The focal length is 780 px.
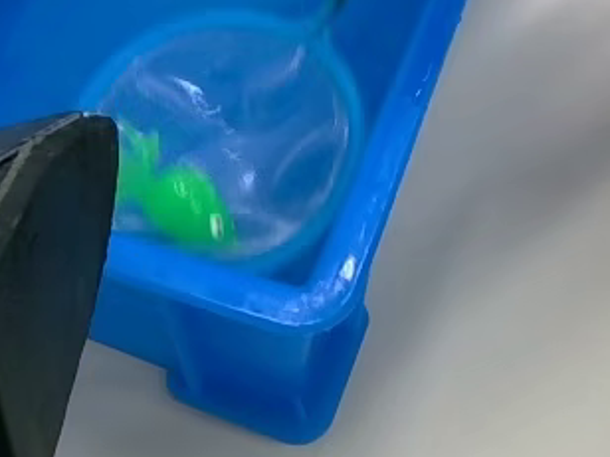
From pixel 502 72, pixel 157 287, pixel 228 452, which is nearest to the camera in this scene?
pixel 157 287

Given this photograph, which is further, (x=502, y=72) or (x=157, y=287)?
(x=502, y=72)

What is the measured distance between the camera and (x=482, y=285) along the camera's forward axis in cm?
25.3

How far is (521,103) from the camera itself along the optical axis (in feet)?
0.991

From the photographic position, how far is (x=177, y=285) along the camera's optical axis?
0.549ft

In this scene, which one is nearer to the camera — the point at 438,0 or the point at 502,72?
the point at 438,0

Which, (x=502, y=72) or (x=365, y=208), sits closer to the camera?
(x=365, y=208)

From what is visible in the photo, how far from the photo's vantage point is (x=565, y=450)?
225 millimetres

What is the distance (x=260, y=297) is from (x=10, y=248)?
0.104 meters

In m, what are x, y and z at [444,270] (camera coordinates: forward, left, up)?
(0.257, -0.046, -0.013)

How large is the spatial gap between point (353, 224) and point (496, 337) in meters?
0.089

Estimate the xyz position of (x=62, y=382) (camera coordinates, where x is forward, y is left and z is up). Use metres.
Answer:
(0.078, 0.024, -0.015)

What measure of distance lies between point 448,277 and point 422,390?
40mm

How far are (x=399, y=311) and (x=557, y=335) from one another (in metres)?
0.050

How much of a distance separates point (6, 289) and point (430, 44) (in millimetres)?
166

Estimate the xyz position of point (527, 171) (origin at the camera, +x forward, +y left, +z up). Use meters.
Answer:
(0.280, -0.081, 0.021)

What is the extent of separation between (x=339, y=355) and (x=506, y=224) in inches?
3.12

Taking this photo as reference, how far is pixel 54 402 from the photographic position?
75 millimetres

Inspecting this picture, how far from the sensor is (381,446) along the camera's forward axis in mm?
223

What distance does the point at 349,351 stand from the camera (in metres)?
0.233

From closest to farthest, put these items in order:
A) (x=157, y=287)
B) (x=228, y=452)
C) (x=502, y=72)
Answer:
(x=157, y=287), (x=228, y=452), (x=502, y=72)

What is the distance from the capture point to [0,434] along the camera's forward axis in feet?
0.212

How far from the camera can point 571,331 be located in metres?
0.245
